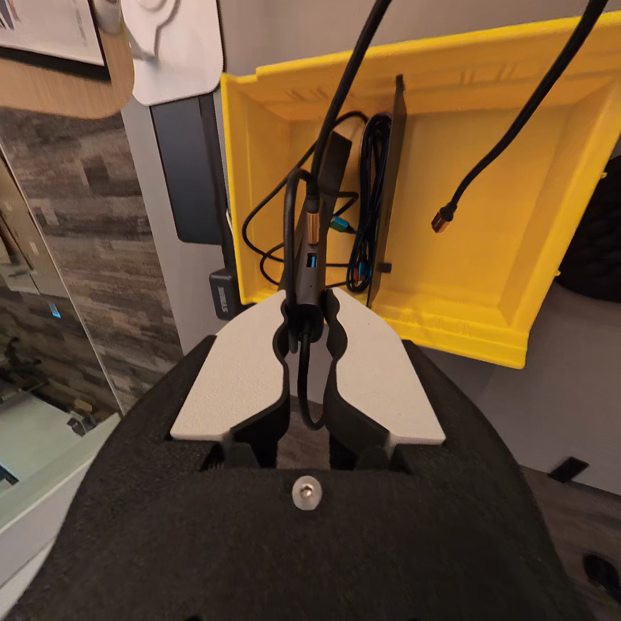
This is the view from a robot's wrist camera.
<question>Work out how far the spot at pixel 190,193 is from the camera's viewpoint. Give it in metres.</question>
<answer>Around 0.401 m</answer>
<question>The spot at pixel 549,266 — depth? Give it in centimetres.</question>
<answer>Around 22.1 cm</answer>
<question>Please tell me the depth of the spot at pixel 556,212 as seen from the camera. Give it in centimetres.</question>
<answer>Around 20.9 cm</answer>
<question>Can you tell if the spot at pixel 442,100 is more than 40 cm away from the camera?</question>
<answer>Nope</answer>
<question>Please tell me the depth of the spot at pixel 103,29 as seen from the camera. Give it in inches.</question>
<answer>Around 8.0 in</answer>
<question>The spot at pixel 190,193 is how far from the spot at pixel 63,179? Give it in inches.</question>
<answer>Around 76.1 in</answer>
